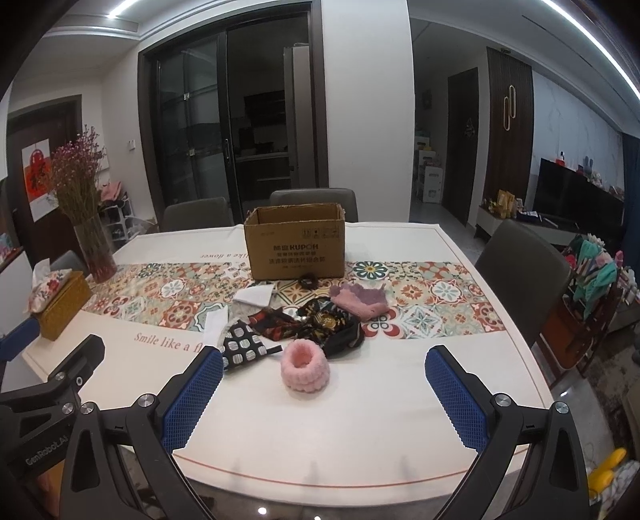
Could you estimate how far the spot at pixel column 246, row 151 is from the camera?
3.54 m.

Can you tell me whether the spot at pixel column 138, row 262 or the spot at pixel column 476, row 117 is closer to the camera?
The spot at pixel column 138, row 262.

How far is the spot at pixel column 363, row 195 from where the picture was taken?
1.68 m.

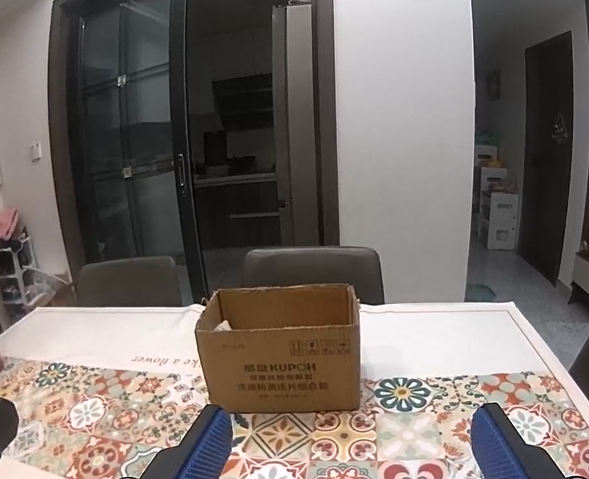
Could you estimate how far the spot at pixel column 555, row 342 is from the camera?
1.83 m.

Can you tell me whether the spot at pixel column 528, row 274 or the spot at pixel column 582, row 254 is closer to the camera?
The spot at pixel column 582, row 254.

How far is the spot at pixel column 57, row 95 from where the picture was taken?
1.78 m.

